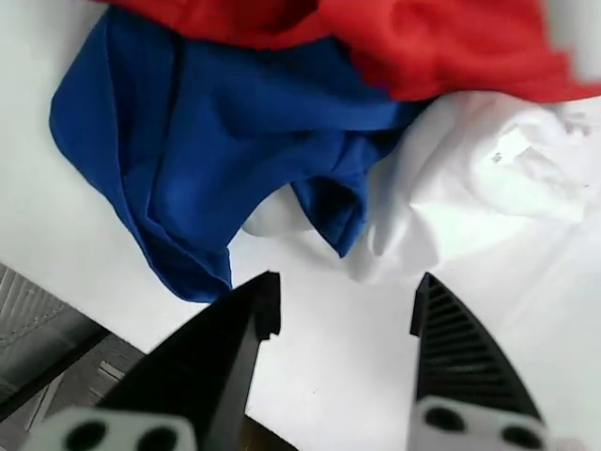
1. Tell me whether the blue shirt at x=208, y=121 is closer to the camera than the red shirt at x=422, y=37. (Y/N)
N
2. When you look at this picture and think about how far things are from the camera, which would you say is nearer, the point at x=334, y=96 or the point at x=141, y=346?
The point at x=334, y=96
3. Give the range difference of the point at x=52, y=116 relative to the point at x=233, y=227. [meters]
0.04 metres
4. Is it the white shirt at x=479, y=178 or the point at x=91, y=178 that's farther from the camera?
The point at x=91, y=178
